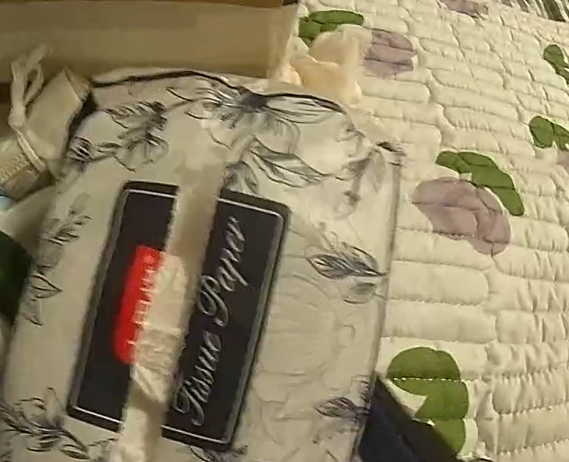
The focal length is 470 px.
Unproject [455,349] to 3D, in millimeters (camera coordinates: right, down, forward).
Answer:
(67, 43, 165)

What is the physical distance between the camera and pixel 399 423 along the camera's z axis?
92 millimetres

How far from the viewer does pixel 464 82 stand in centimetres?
25.6

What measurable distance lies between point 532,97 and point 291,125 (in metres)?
0.240

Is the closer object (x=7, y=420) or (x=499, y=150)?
(x=7, y=420)

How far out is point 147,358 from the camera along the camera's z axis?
0.085 metres

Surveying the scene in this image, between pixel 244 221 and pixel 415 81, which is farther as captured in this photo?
pixel 415 81

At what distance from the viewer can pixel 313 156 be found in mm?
99

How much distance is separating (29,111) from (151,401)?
0.422ft

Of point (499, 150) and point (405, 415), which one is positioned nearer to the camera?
point (405, 415)

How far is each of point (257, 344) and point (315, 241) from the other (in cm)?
2.3

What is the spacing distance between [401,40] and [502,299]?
0.541 feet

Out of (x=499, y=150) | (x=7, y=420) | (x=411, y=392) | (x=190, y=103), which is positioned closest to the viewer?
(x=7, y=420)

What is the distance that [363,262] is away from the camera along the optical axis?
9.7cm

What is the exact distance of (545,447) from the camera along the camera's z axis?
153 mm

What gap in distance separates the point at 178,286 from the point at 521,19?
36.3cm

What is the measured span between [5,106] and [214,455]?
0.600 feet

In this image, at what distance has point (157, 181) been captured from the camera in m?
0.095

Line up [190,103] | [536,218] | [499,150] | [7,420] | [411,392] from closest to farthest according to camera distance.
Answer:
[7,420], [190,103], [411,392], [536,218], [499,150]

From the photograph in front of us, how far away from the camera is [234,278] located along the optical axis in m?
0.090

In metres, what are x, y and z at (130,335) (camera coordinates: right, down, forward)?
(-0.030, 0.021, 0.086)

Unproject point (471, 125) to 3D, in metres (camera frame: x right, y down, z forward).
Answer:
(0.104, -0.056, 0.237)

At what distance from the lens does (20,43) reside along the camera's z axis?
14.6 centimetres
